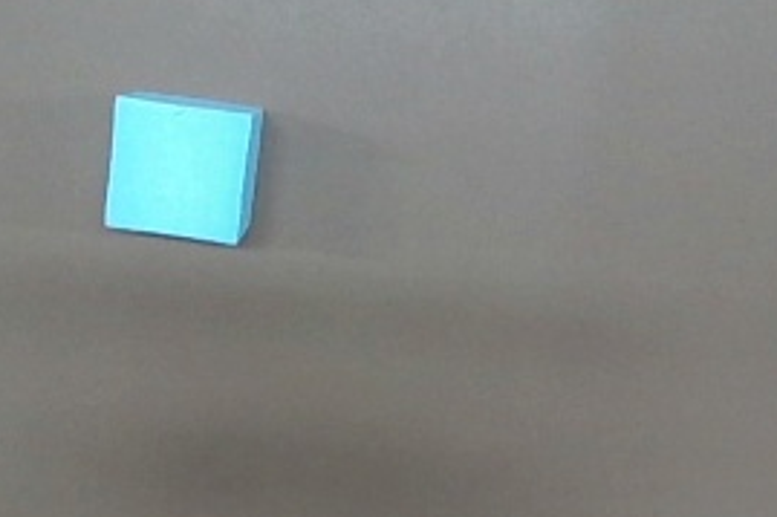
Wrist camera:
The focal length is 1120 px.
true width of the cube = 6.8 centimeters
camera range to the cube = 50.8 centimeters
